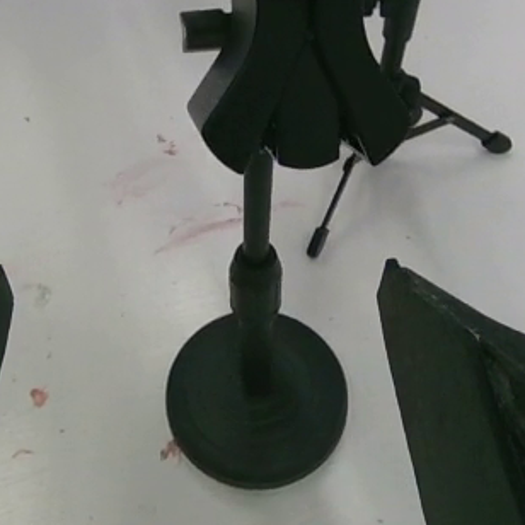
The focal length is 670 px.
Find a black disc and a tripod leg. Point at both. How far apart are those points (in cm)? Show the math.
Black disc: pixel (263, 442), depth ~ 38.8 cm
Tripod leg: pixel (321, 236), depth ~ 46.5 cm
Offset in the image plane ~ 12.4 cm
Depth offset = 46.5 - 38.8 = 7.7 cm
Total distance = sqrt(offset in the image plane**2 + depth offset**2) = sqrt(12.4**2 + 7.7**2) = 14.6 cm
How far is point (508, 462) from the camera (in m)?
0.09
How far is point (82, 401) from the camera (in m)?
0.42
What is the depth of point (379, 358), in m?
0.43
